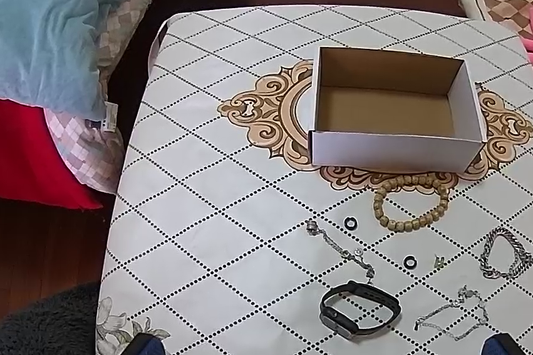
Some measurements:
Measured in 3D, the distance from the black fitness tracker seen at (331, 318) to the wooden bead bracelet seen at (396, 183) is 0.165 meters.
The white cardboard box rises 0.069 meters from the table.
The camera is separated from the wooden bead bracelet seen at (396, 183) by 0.414 meters.
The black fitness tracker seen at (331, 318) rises 0.030 meters from the table.
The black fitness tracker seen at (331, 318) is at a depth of 0.340 meters.
